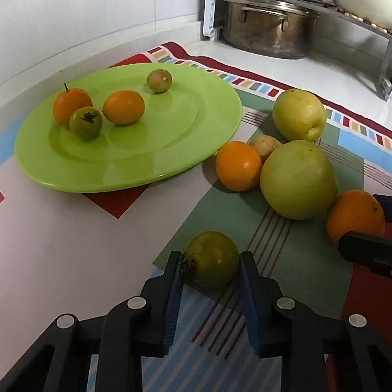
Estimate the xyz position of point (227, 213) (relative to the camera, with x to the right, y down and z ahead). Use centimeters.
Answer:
(2.0, 1.1, 15.4)

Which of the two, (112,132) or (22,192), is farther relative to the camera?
(112,132)

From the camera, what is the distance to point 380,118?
0.874ft

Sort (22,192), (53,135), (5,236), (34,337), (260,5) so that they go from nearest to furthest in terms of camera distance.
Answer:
(34,337), (5,236), (22,192), (53,135), (260,5)

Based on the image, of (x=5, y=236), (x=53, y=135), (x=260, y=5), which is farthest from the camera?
(x=260, y=5)

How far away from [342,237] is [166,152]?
131mm

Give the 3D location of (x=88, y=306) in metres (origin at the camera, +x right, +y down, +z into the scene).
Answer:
(-0.059, 0.060, 0.112)

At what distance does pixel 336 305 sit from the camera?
0.11 meters

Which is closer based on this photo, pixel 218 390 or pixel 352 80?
pixel 218 390

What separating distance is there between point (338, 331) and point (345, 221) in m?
0.08

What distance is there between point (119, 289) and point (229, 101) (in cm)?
18.5

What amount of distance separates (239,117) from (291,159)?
84 millimetres

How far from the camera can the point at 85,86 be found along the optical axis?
0.25 meters

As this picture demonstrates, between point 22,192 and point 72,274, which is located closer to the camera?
point 72,274

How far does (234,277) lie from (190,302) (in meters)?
0.03

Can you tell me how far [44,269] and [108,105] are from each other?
14.1 cm

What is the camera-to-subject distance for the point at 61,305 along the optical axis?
0.11 meters

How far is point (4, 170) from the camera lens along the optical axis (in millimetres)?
179

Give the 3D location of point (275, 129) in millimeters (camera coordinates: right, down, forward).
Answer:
(77, -65, 219)

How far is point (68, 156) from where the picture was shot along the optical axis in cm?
17.6

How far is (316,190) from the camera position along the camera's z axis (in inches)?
4.82

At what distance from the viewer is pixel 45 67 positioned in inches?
8.67

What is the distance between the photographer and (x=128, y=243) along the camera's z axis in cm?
13.9
